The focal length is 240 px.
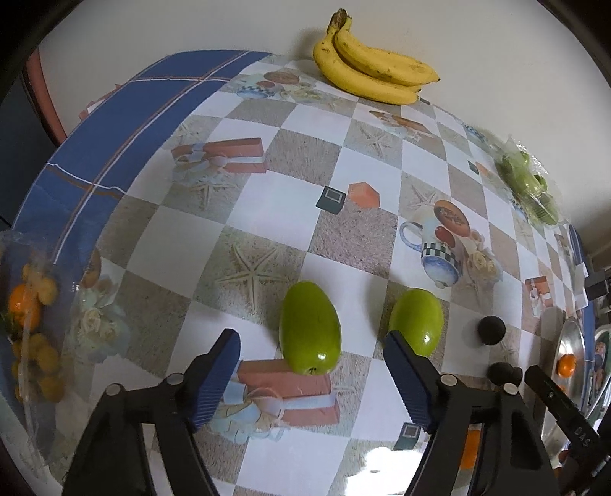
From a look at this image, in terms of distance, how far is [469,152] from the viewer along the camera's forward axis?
0.902 ft

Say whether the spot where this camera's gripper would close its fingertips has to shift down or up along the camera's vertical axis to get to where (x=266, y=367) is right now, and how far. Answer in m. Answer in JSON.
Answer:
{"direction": "down", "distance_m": 0.029}

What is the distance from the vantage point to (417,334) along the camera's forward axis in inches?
5.24

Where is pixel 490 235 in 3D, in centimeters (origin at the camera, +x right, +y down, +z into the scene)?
(21.8, -4.0, 22.0)

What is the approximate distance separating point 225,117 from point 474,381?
372mm

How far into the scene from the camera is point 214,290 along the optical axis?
0.153 m

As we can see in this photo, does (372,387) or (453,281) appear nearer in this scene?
(372,387)

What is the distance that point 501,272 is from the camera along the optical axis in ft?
0.673

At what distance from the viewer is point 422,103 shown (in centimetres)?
30.4

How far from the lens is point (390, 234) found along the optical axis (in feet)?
0.625

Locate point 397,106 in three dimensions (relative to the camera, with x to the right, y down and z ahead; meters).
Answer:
(0.136, -0.251, 0.280)

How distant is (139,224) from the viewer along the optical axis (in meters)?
0.158

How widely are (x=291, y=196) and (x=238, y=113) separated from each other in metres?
0.137

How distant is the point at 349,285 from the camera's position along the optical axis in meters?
0.170

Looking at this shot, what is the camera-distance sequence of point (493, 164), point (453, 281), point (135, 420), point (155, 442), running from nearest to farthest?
point (135, 420)
point (155, 442)
point (453, 281)
point (493, 164)

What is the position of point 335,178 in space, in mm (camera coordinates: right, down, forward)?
(23, -81, 200)

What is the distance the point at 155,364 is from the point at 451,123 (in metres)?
0.512

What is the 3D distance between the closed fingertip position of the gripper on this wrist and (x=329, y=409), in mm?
62

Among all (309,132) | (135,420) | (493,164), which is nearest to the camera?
(135,420)

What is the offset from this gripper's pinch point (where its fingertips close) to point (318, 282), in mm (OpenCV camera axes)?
(7, -25, 37)

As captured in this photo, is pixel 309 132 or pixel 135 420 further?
pixel 309 132

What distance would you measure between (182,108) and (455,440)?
359 mm

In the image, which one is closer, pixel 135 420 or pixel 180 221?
pixel 135 420

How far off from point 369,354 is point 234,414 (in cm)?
10.2

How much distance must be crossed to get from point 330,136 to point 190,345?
23.1 cm

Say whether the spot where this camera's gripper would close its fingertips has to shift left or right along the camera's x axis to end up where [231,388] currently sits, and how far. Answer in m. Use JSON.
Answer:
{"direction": "left", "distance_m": 0.051}

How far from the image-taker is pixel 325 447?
128 mm
